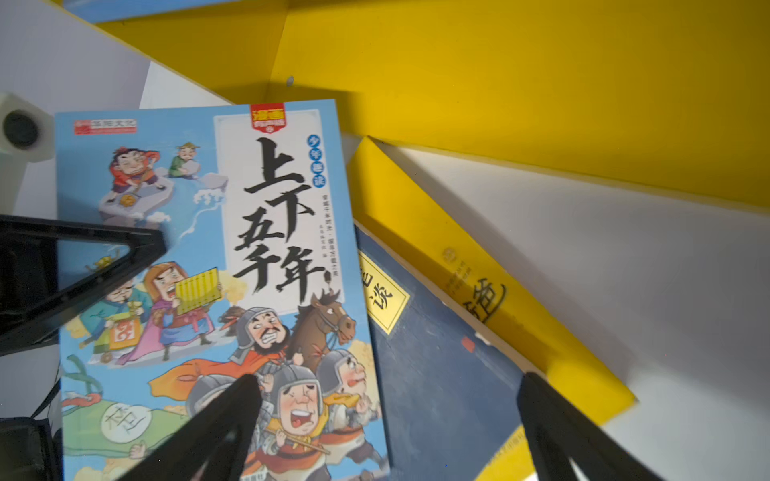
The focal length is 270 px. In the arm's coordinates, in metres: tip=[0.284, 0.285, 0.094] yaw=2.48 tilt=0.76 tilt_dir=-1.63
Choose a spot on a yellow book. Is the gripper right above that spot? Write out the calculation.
Yellow book: at (394, 209)
Going straight down, the gripper lands at: (440, 348)
Gap right in the image ≈ -0.036 m
Gap up in the image ≈ 0.081 m
Image right, in the arm's axes = (cos(yaw), sin(yaw)) = (cos(2.48), sin(2.48)) = (-0.789, 0.614)
Image up, in the arm's axes = (-sin(yaw), cos(yaw)) = (-0.614, -0.789)
Move = gap right × image right + gap up × image up = -0.036 × (-0.789, 0.614) + 0.081 × (-0.614, -0.789) = (-0.021, -0.086) m
New position = tip + move = (0.284, 0.285) + (-0.021, -0.086) = (0.263, 0.199) m
Distance to move = √((-0.021)² + (-0.086)²) = 0.089 m
Lined up (within 0.02 m)? 0.089 ≥ 0.02, so no
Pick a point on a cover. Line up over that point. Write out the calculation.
Cover: at (250, 299)
Going straight down, the gripper lands at: (440, 348)
Gap right in the image ≈ -0.110 m
Gap up in the image ≈ 0.023 m
Image right, in the arm's axes = (cos(yaw), sin(yaw)) = (cos(2.48), sin(2.48)) = (-0.789, 0.614)
Image up, in the arm's axes = (-sin(yaw), cos(yaw)) = (-0.614, -0.789)
Move = gap right × image right + gap up × image up = -0.110 × (-0.789, 0.614) + 0.023 × (-0.614, -0.789) = (0.073, -0.086) m
New position = tip + move = (0.284, 0.285) + (0.073, -0.086) = (0.357, 0.199) m
Distance to move = √(0.073² + (-0.086)²) = 0.113 m
Lined up already (within 0.02 m)? 0.113 ≥ 0.02, so no
